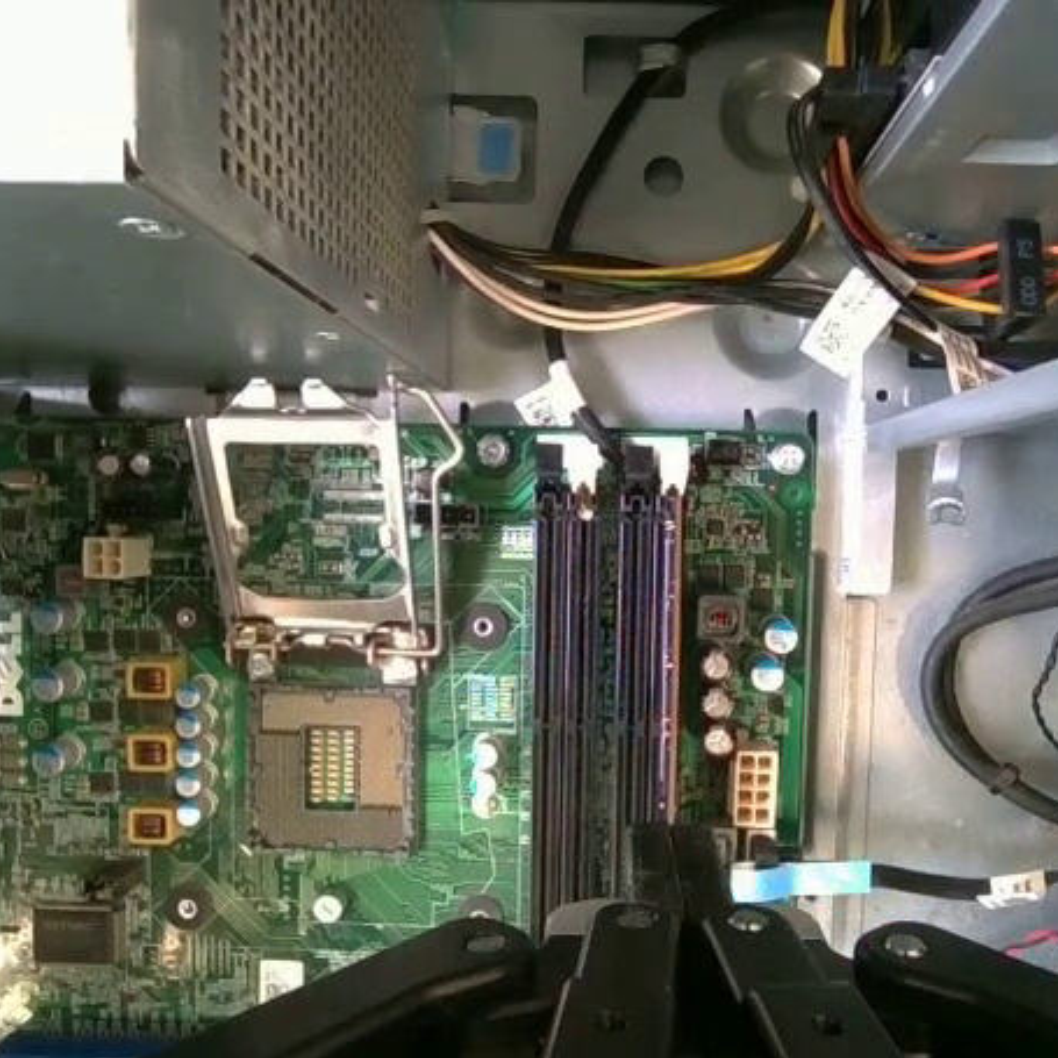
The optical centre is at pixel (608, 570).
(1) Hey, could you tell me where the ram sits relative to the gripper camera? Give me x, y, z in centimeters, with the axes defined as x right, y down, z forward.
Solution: (1.3, 1.8, 20.1)
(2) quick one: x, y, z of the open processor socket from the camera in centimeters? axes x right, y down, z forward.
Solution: (-7.0, 5.1, 23.0)
